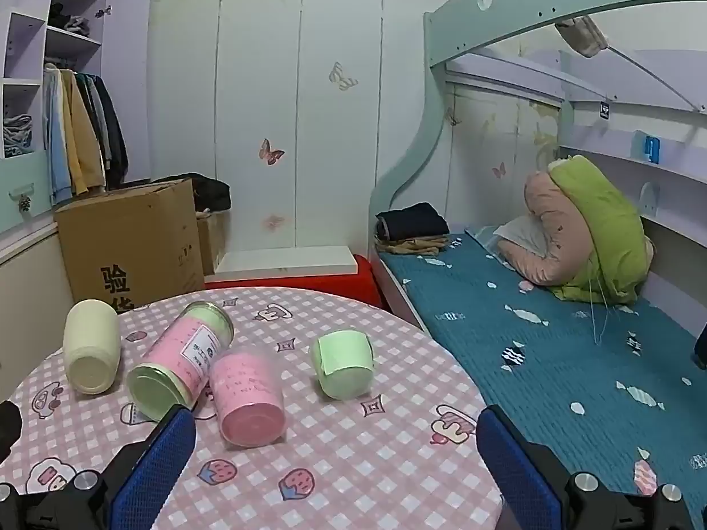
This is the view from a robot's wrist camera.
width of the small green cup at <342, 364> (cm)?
approx. 5.6 cm
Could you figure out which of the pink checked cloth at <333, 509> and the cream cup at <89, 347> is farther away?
the cream cup
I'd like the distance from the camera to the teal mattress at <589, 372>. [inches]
approx. 30.4 in
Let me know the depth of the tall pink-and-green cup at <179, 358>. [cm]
approx. 29.5 cm
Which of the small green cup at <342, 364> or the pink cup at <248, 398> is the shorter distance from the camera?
the pink cup
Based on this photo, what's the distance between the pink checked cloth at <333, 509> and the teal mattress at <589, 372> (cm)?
approx. 88.8 cm
